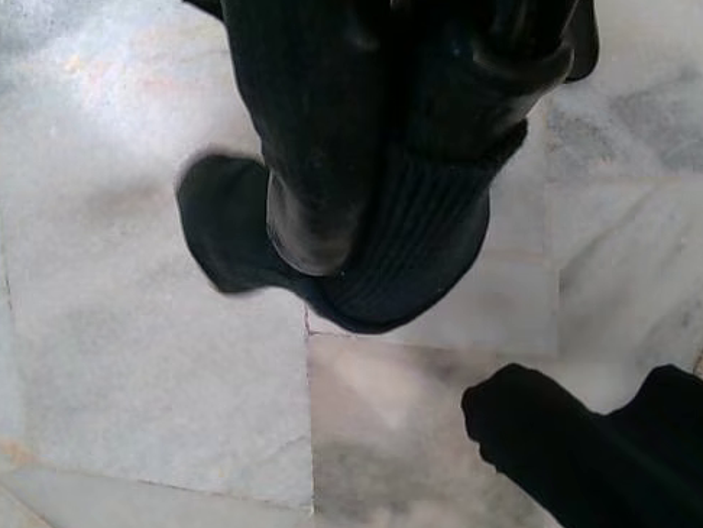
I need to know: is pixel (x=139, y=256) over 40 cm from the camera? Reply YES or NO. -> YES
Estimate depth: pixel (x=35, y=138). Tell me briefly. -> Pixel (x=35, y=138) sits about 59.8 cm away.
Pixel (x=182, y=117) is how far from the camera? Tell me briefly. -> Somewhere near 61.2 cm.
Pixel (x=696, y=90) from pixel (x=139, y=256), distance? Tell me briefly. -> Looks like 64.9 cm.
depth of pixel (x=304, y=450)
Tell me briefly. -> Approximately 66.3 cm.
